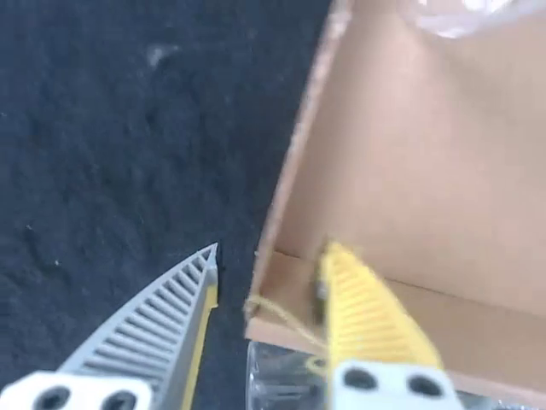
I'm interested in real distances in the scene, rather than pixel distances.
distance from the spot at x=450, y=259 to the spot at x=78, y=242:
147 mm
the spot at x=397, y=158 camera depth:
142 mm
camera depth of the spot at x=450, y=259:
150 mm
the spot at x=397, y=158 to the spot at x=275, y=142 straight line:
45 mm
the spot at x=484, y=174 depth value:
141 mm
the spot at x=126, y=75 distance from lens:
139 mm
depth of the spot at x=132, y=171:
148 mm
